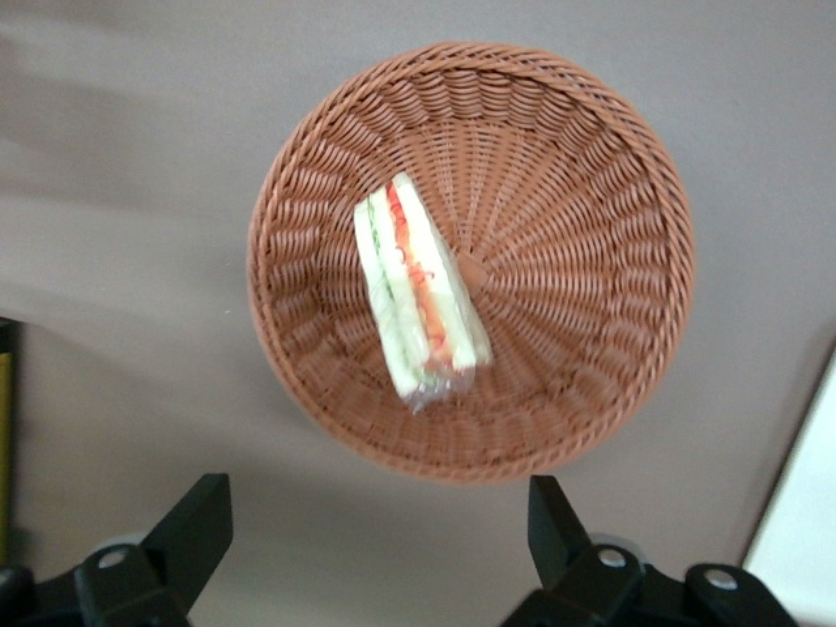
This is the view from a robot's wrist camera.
1. Determine the axial distance between the fingertips and the basket at pixel (x=574, y=171). Answer in a sentence.
In the pointing direction, the distance still to close between the jaws and the basket at pixel (x=574, y=171) is 21.2 cm.
2. Can you tell me how I should move the hand, sideways, vertically and forward or back, to get to the sandwich at pixel (x=418, y=294)? Answer in a sentence.
The fingertips will meet the sandwich at pixel (x=418, y=294) after a gripper-frame move of 1.1 cm to the right, 4.5 cm up and 13.5 cm forward.
3. Align with the basket at pixel (x=574, y=171): left or right? Answer in a sentence.
From the hand's current position, the basket at pixel (x=574, y=171) is to the right.
